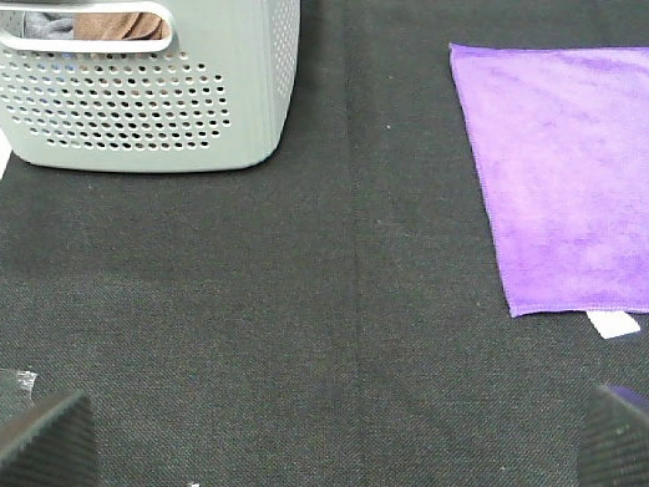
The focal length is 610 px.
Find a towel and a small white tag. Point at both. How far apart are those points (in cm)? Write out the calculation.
Towel: at (606, 148), depth ≈ 53.5 cm
Small white tag: at (613, 324), depth ≈ 42.9 cm
Difference across the image ≈ 14.8 cm
Depth difference = 53.5 - 42.9 = 10.6 cm
Straight-line distance = √(difference across the image² + depth difference²) = √(14.8² + 10.6²) = 18.2 cm
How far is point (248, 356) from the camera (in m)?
0.398
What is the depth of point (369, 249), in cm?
45.8
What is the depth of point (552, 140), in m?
0.542
